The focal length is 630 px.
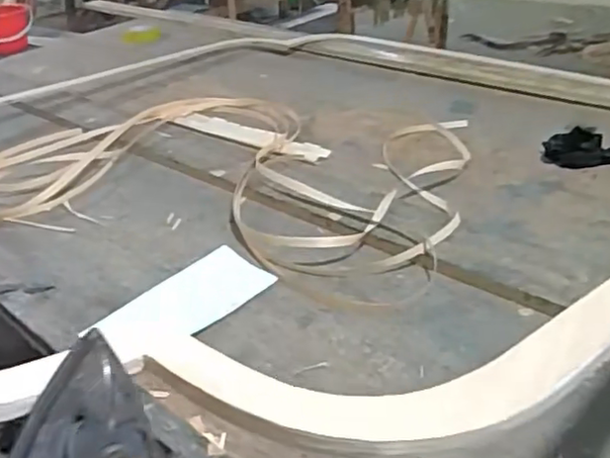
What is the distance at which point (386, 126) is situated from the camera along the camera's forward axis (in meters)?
1.243

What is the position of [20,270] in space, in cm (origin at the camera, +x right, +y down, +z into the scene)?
(-39.0, 5.8, 82.6)

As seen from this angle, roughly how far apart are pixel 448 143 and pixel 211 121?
469 millimetres

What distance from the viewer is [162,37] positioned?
6.343 ft

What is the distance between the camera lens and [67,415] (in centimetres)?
28.5

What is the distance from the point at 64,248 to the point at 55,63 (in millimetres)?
1094

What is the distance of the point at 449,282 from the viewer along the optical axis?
2.640 ft

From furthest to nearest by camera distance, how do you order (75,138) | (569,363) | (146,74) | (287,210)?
(146,74), (75,138), (287,210), (569,363)

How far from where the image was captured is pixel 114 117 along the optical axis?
50.63 inches

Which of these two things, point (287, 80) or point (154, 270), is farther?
point (287, 80)

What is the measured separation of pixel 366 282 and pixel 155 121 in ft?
2.189

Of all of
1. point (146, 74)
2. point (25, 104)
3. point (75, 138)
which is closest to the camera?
point (75, 138)

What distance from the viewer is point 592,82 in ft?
4.550

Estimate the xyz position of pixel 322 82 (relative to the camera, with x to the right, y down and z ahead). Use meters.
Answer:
(0.042, -0.374, 1.593)

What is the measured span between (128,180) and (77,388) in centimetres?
81.9

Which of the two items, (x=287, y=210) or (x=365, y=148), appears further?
(x=365, y=148)

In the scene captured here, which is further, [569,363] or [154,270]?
[154,270]

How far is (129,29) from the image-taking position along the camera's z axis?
195.2 centimetres

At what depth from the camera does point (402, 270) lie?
2.712 feet

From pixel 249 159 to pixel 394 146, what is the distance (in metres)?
0.277

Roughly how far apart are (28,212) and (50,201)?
0.040 m

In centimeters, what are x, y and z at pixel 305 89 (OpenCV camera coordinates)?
(0.0, -35.4, 157.8)

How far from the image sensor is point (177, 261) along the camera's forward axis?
0.838 meters
